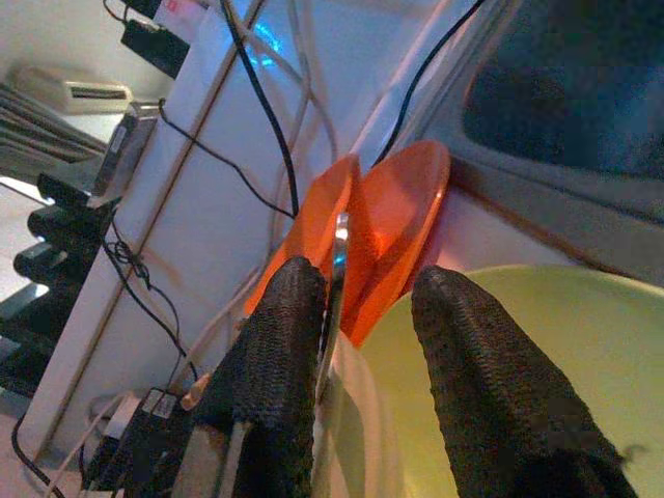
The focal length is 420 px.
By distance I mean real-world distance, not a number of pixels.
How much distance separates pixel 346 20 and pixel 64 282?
492 millimetres

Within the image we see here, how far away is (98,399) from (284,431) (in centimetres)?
64.7

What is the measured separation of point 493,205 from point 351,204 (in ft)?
0.331

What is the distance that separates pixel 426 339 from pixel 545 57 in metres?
0.362

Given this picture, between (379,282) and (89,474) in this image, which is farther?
(89,474)

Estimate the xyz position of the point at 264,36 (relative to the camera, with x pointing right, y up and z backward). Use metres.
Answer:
(-0.071, 0.224, -0.435)

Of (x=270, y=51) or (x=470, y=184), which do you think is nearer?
(x=470, y=184)

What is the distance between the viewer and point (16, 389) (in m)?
0.598

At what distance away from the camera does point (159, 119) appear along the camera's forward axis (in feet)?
1.430

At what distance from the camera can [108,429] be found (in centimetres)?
49.9

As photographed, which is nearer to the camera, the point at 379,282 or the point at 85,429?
the point at 379,282

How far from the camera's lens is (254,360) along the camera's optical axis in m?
0.065

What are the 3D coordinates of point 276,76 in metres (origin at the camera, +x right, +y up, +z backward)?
(-0.059, 0.187, -0.447)

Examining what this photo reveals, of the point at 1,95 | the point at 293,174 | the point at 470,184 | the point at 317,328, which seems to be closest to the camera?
the point at 317,328

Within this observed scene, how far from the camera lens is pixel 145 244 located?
50.6 centimetres

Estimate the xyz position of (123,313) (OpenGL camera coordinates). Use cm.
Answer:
(-26.4, -8.1, -52.8)

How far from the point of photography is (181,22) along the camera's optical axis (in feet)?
1.511

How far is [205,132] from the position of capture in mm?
446

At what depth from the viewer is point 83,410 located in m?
0.589

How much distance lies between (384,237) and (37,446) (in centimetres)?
59.5

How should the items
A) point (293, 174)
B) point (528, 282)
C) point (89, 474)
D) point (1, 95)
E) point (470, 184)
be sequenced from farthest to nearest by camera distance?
point (1, 95), point (89, 474), point (293, 174), point (470, 184), point (528, 282)

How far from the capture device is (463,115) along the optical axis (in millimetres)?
342

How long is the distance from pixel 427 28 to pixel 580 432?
465 millimetres
